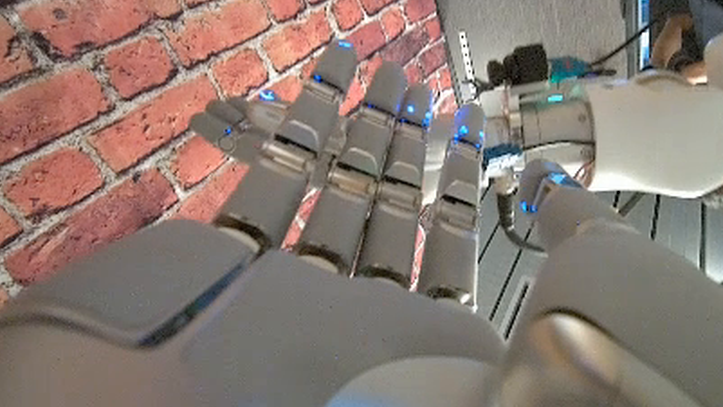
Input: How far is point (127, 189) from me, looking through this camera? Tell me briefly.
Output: Close to 0.611 m.
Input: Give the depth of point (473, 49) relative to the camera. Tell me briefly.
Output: Looks like 2.274 m.
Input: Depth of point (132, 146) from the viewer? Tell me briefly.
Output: Around 0.612 m.
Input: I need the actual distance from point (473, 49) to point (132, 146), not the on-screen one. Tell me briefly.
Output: They're about 2.079 m apart.
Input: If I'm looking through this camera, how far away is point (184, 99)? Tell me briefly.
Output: I'd estimate 0.656 m.
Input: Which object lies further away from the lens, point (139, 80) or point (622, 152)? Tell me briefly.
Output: Looks like point (139, 80).
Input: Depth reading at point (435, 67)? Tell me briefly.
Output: It's about 1.139 m away.
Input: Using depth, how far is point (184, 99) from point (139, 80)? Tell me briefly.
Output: They're about 0.060 m apart.
